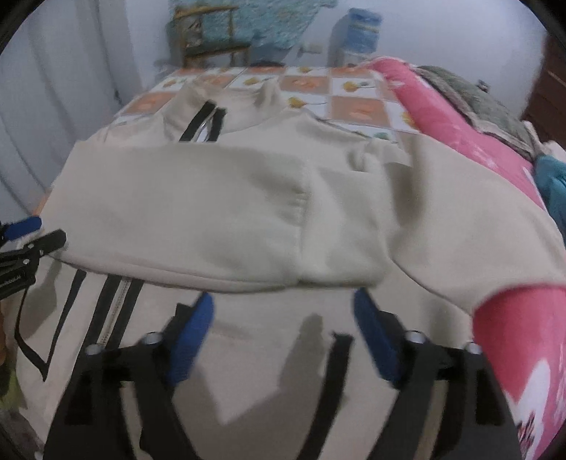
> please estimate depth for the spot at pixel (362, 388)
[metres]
Approximately 0.115 metres
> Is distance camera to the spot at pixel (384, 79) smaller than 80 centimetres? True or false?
True
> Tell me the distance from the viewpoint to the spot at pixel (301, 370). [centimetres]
Approximately 12.4 centimetres
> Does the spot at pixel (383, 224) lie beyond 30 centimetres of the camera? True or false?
False
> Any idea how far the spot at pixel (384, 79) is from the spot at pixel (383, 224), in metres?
Approximately 0.436 metres
